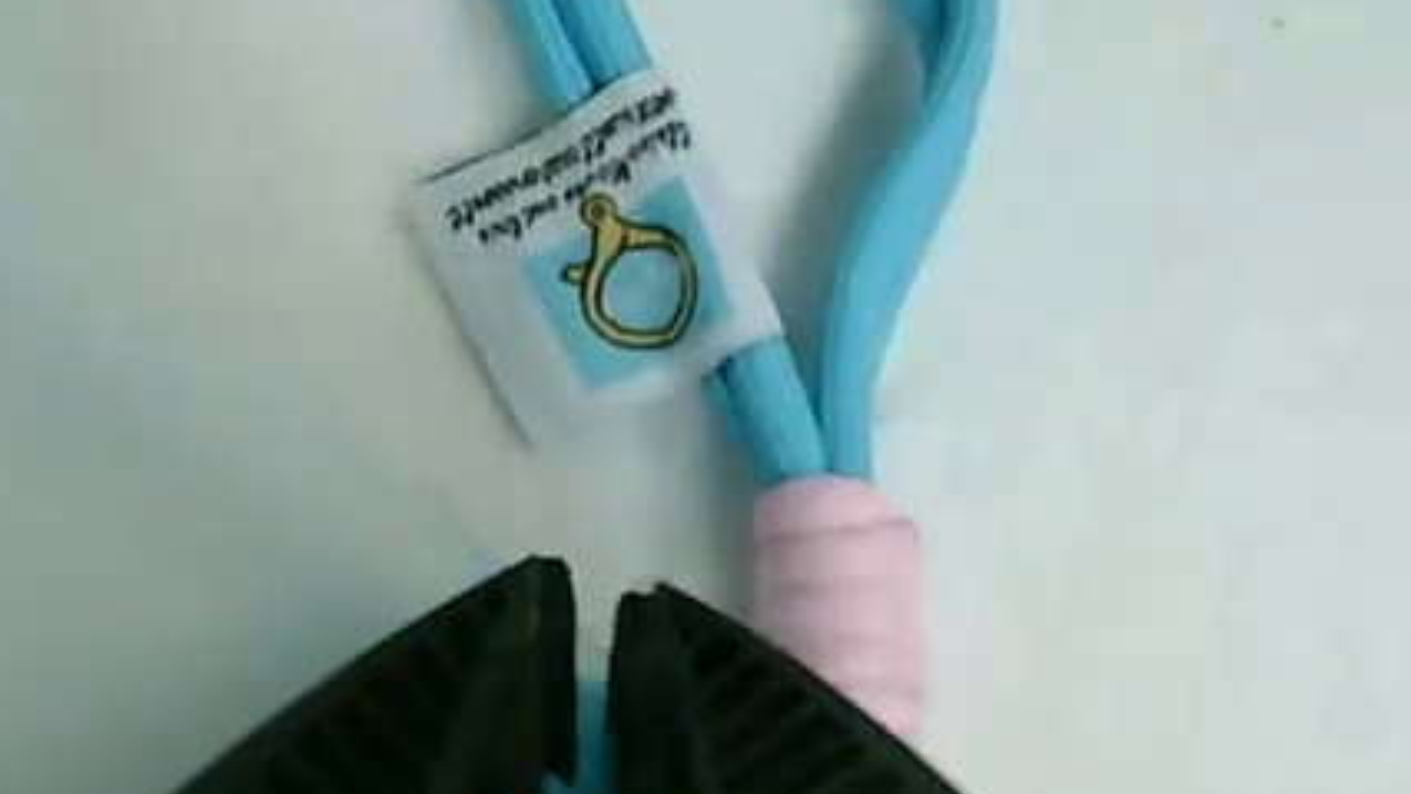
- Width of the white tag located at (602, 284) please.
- That'd be about 3.0cm.
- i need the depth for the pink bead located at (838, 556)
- Its depth is about 15.0cm.
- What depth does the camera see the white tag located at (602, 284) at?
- I'd say 15.5cm.
